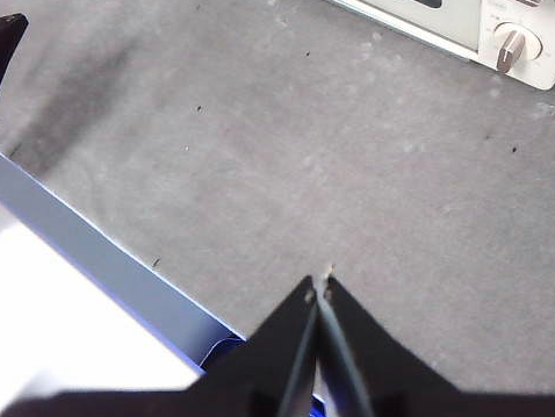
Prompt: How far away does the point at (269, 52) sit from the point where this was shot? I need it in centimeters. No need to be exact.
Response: I'd say 53 cm.

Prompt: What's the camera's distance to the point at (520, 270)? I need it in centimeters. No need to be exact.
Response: The camera is 40 cm from the point at (520, 270).

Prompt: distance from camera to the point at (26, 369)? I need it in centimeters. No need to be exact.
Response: Close to 50 cm.

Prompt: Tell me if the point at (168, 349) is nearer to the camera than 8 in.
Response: No

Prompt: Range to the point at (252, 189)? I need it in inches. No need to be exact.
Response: It's about 19 in away.

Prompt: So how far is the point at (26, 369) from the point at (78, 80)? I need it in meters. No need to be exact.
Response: Roughly 0.30 m.

